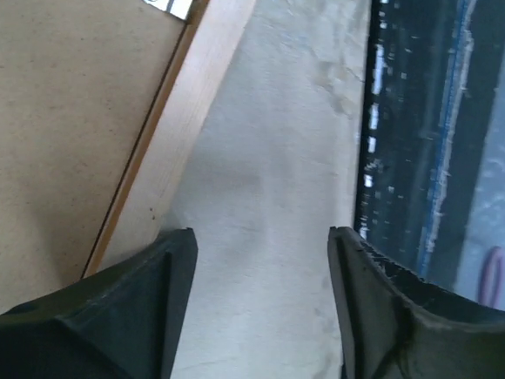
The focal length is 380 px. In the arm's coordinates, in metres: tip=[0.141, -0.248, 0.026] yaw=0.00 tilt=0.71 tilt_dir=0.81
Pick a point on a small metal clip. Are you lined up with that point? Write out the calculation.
Small metal clip: pixel (171, 0)
Going straight down, the gripper lands at: (239, 216)
Error right in the image ≈ -0.026 m
Error up in the image ≈ 0.085 m
Image right, in the arm's axes = (cos(yaw), sin(yaw)) = (cos(0.00), sin(0.00)) = (1.000, 0.000)
Image up, in the arm's axes = (-sin(yaw), cos(yaw)) = (0.000, 1.000)
Move = error right × image right + error up × image up = -0.026 × (1.000, 0.000) + 0.085 × (0.000, 1.000) = (-0.026, 0.085) m
Goal = tip + move = (0.141, -0.248) + (-0.026, 0.085) = (0.115, -0.163) m
Distance to move = √((-0.026)² + 0.085²) = 0.089 m
Lined up (within 0.02 m)? 0.089 ≥ 0.02, so no
